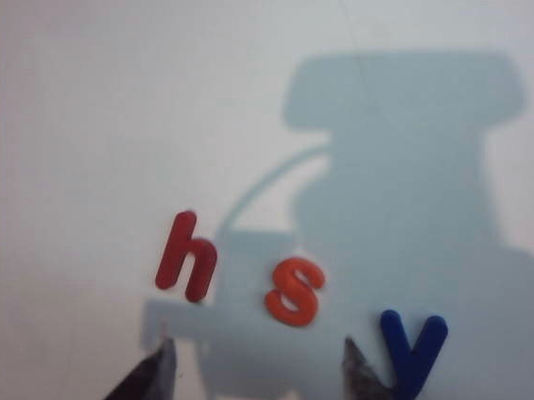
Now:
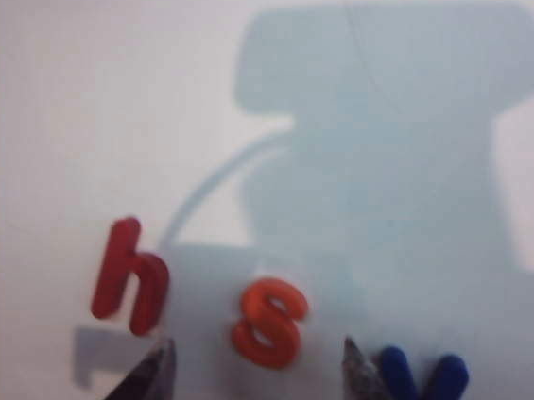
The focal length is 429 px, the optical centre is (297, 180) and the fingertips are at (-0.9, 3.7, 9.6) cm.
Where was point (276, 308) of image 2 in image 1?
[300, 281]
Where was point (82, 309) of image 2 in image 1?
[149, 283]
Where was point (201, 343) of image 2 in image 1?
[242, 308]
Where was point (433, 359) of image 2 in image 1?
[422, 319]
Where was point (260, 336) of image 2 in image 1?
[287, 302]
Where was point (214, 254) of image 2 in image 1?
[253, 239]
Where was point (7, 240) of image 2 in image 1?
[89, 229]
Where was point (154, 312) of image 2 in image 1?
[205, 285]
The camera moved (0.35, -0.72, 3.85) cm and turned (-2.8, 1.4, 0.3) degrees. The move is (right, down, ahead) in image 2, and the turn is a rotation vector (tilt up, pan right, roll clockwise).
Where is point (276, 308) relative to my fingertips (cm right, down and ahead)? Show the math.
In image 1: (300, 281)
Lens distortion: small
With the camera's turn undone = (300, 281) rotated by (2.8, -1.4, -0.3) degrees = (290, 259)
Disparity in y = 259 - 308 = -49 px
Pixels from centre = 259 - 180 = 79 px
Depth = (focal length * move down - pixels from centre * move ahead) / disparity = (429 * (-0.72) - 79 * 3.85) / (-49) = (-308.88 - 304.15) / (-49) = -613.03 / (-49) = 12.5 cm
Right of the camera = (x - centre x) * depth / focal length = (276 - 297) * 12.5 / 429 = -0.6 cm
Down from the camera = (y - centre y) * depth / focal length = (308 - 180) * 12.5 / 429 = 3.7 cm
Offset = (right, down, depth) - fingertips = (-0.6, 3.7, 12.5) - (-0.9, 3.7, 9.6) = (0.3, 0.0, 2.9) cm
Is that point where the fingertips would close? no
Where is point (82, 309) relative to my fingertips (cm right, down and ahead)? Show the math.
In image 1: (149, 283)
Lens distortion: small
With the camera's turn undone = (149, 283) rotated by (2.8, -1.4, -0.3) degrees = (139, 263)
Disparity in x = 139 - 82 = 57 px
Pixels from centre = 139 - 297 = -158 px
Depth = (focal length * move right - pixels from centre * move ahead) / disparity = (429 * 0.35 - (-158) * 3.85) / 57 = (150.15 - (-608.3)) / 57 = 758.45 / 57 = 13.3 cm
Right of the camera = (x - centre x) * depth / focal length = (82 - 297) * 13.3 / 429 = -6.7 cm
Down from the camera = (y - centre y) * depth / focal length = (309 - 180) * 13.3 / 429 = 4.0 cm
Offset = (right, down, depth) - fingertips = (-6.7, 4.0, 13.3) - (-0.9, 3.7, 9.6) = (-5.8, 0.3, 3.7) cm
Is that point where the fingertips would close? no
